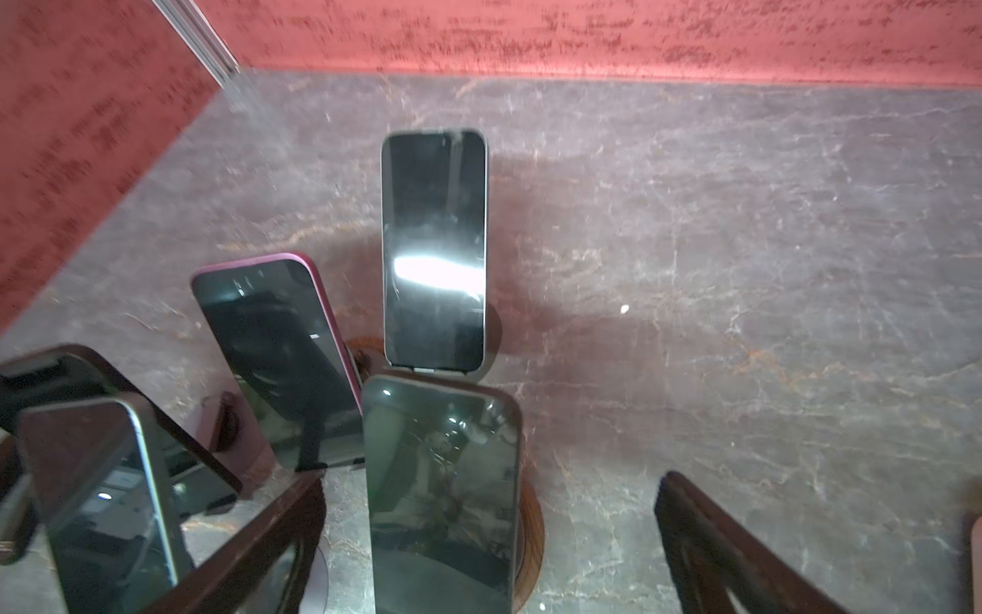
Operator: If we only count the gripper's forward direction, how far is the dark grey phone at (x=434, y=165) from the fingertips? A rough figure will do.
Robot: 7in
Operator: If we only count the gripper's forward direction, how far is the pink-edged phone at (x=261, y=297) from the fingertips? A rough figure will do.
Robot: 5in
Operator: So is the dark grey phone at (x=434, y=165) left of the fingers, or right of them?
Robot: left
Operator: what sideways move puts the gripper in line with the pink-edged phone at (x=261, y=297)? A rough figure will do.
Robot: left 5in
